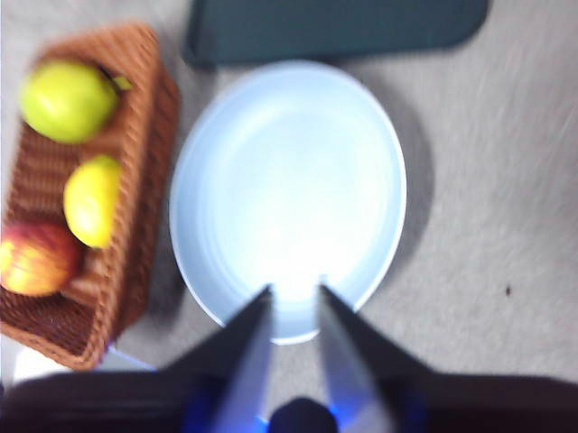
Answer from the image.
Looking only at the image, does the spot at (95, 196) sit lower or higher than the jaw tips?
Higher.
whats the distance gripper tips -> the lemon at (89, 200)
28.6 cm.
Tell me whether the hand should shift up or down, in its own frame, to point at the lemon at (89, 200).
Down.
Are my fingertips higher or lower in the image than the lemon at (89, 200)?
Lower.
